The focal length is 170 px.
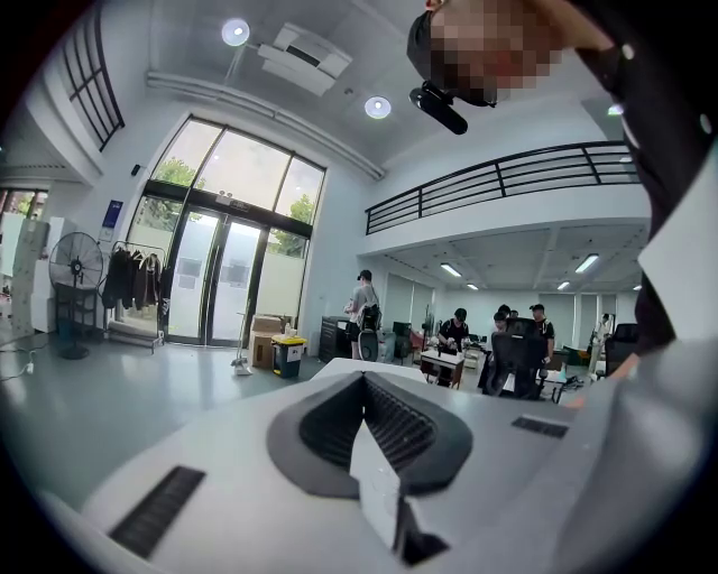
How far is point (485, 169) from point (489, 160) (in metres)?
0.171

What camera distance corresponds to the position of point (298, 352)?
7.203 ft

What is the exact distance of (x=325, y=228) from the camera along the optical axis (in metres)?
3.519

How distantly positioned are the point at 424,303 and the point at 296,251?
15.852 feet

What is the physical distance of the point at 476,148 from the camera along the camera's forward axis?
2188mm

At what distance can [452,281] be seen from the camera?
5862mm

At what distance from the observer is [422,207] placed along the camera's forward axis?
2.999m

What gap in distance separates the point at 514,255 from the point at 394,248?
2605 mm

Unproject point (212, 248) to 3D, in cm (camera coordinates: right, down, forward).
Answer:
(-256.6, -69.3, 239.9)

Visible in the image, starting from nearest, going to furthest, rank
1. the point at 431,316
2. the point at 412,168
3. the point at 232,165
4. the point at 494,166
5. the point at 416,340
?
the point at 494,166, the point at 232,165, the point at 412,168, the point at 416,340, the point at 431,316

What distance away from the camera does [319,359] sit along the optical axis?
119.53 inches

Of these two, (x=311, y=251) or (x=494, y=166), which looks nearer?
(x=494, y=166)

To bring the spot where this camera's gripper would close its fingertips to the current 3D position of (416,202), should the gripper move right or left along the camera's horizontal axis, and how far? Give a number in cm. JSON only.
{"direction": "right", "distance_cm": 117.0}

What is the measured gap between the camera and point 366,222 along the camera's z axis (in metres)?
4.203

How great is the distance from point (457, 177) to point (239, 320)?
475.2 centimetres

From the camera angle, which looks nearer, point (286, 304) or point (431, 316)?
point (286, 304)

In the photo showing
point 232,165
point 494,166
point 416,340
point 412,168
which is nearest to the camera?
point 494,166

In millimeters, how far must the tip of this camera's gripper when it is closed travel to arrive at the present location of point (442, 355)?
2714

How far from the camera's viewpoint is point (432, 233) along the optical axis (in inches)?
103.97

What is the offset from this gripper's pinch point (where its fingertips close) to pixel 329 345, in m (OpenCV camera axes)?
(-0.519, 0.960, 2.719)

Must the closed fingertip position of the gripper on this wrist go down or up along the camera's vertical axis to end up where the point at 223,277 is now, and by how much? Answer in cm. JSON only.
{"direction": "up", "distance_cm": 23.5}

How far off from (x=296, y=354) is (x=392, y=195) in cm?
379.6

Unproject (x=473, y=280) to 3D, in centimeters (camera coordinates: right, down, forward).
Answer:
(381.2, -22.5, 498.3)

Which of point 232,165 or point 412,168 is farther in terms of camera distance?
point 412,168

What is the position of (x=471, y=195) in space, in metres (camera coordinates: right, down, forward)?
(1.853, -1.514, 2.279)

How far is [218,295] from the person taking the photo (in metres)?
2.493

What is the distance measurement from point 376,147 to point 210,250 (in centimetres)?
481.9
